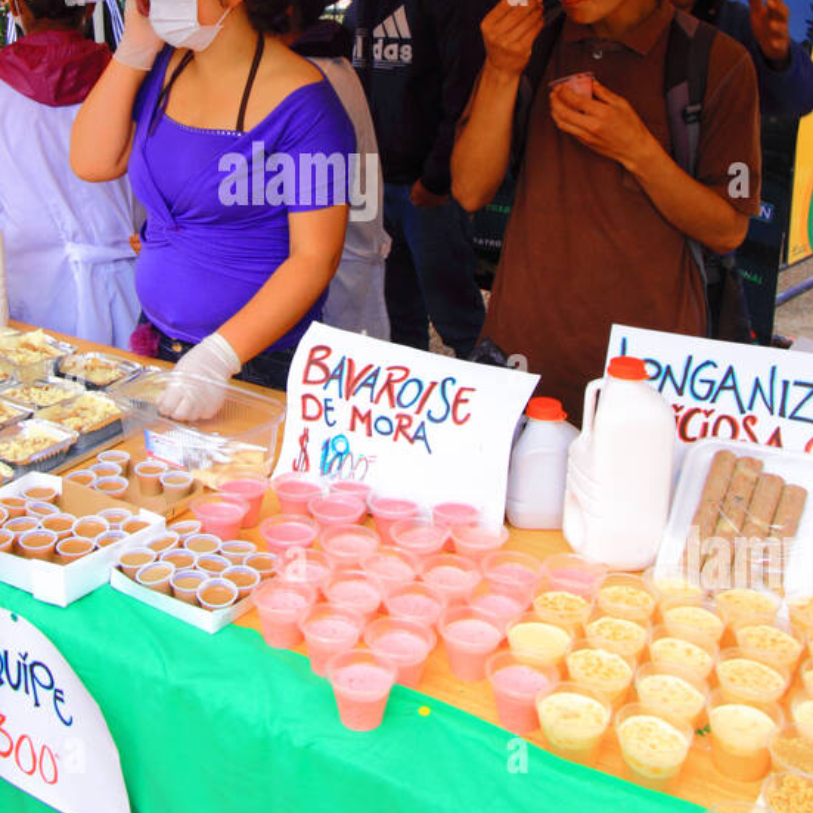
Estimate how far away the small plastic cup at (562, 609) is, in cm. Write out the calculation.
Endpoints: (536, 595), (587, 621)
True span ≈ 8.4 cm
Span in pixels = √((587 − 536)² + (621 − 595)²) = 57 px
Focal length ≈ 1100 px
Distance = focal length × true span / span in pixels = 1100 × 8.4 / 57 = 162.1 cm
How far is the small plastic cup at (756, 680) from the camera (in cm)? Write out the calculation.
Endpoints: (715, 672), (787, 688)
True span ≈ 9.6 cm
Span in pixels = √((787 − 715)² + (688 − 672)²) = 74 px
Distance = focal length × true span / span in pixels = 1100 × 9.6 / 74 = 142.7 cm
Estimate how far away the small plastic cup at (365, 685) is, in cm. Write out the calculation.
Endpoints: (361, 648), (361, 732)
True span ≈ 10.9 cm
Span in pixels = 732 − 648 = 84 px
Distance = focal length × true span / span in pixels = 1100 × 10.9 / 84 = 142.7 cm
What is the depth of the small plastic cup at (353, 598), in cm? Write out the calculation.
Endpoints: (324, 587), (381, 605)
True span ≈ 8.6 cm
Span in pixels = √((381 − 324)² + (605 − 587)²) = 60 px
Distance = focal length × true span / span in pixels = 1100 × 8.6 / 60 = 157.7 cm
